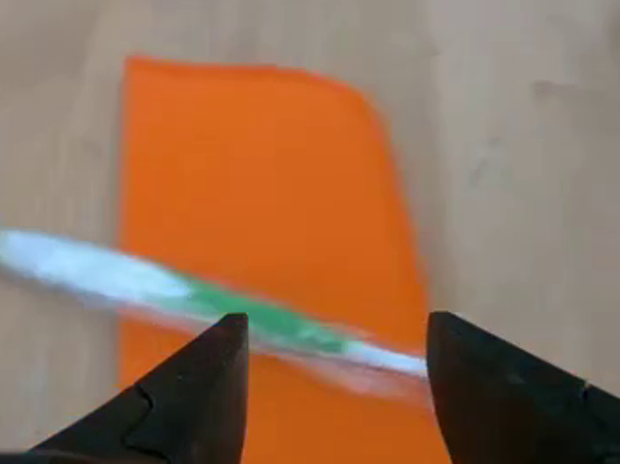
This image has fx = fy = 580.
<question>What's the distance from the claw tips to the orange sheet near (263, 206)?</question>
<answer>Measured from the fingertips, the orange sheet near (263, 206) is 9.5cm away.</answer>
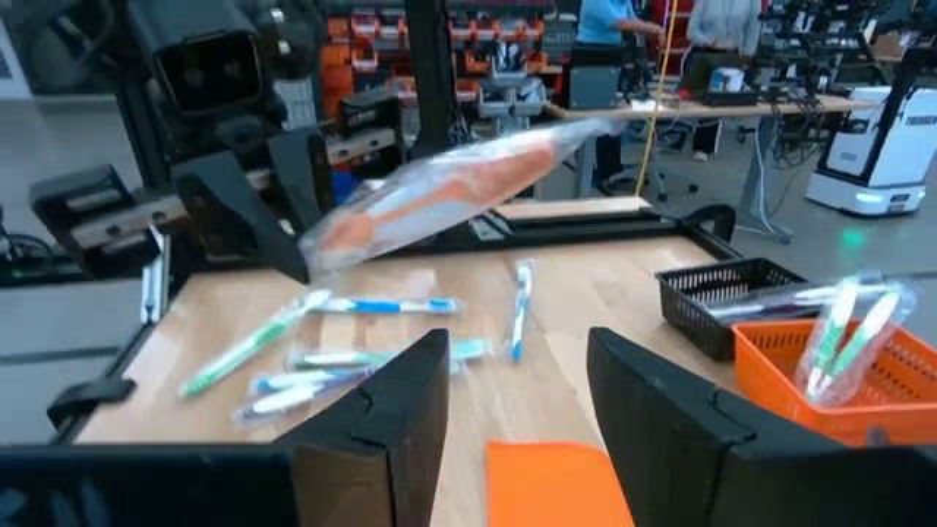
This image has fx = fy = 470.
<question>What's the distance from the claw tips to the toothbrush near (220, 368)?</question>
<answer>Measured from the fingertips, the toothbrush near (220, 368) is 42.6cm away.</answer>
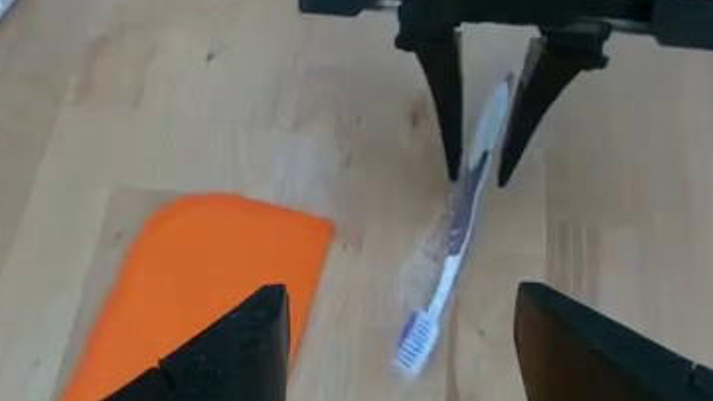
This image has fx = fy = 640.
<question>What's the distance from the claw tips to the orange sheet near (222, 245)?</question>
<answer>Measured from the fingertips, the orange sheet near (222, 245) is 23.4cm away.</answer>
